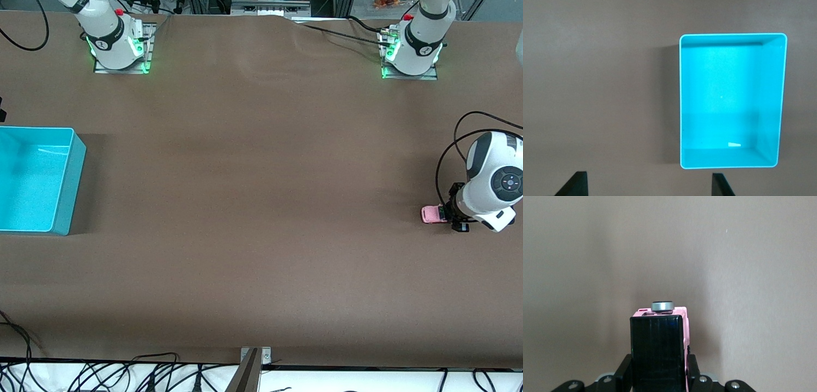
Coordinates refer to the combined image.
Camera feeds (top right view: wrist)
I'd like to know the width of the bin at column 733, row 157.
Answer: Around 25.1 cm across.
